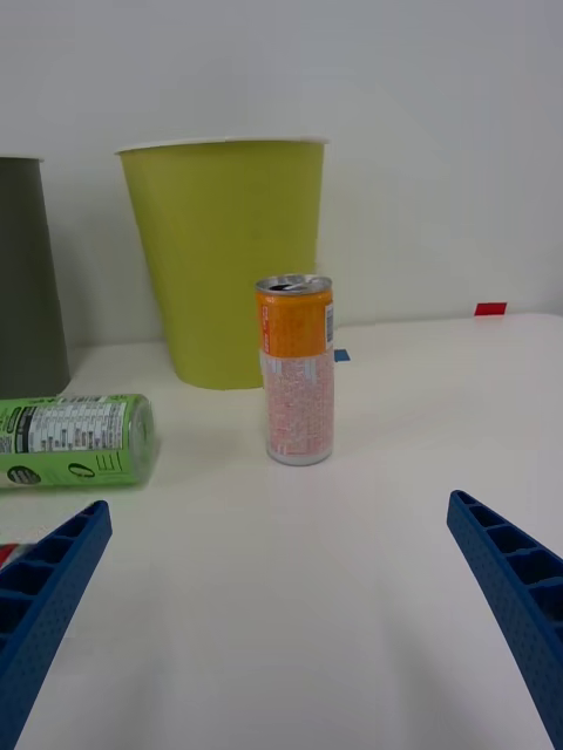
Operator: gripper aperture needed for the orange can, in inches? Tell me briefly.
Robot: Close to 2 inches.
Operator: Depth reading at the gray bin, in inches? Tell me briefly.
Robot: Looks like 17 inches.
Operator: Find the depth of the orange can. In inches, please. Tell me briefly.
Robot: The depth is 12 inches.
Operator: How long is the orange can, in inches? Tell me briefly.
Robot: It's 5 inches long.
